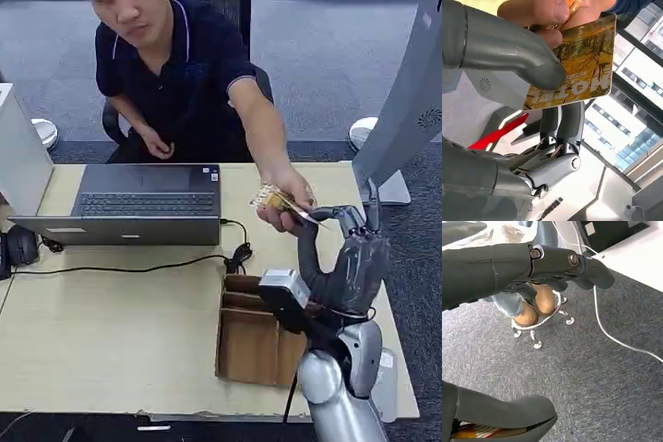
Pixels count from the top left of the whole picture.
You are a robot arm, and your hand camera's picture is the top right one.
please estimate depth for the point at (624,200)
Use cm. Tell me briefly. The point at (624,200) sits 337 centimeters from the camera.
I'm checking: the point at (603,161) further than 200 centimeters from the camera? yes
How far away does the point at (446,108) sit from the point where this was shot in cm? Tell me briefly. Looking through the camera, the point at (446,108) is about 209 centimeters away.
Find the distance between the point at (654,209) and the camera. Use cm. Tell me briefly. The point at (654,209) lies at roughly 323 centimeters from the camera.
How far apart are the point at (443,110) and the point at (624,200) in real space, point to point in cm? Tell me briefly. Measured in 3D, the distance from the point at (443,110) to the point at (624,200) is 311 centimeters.
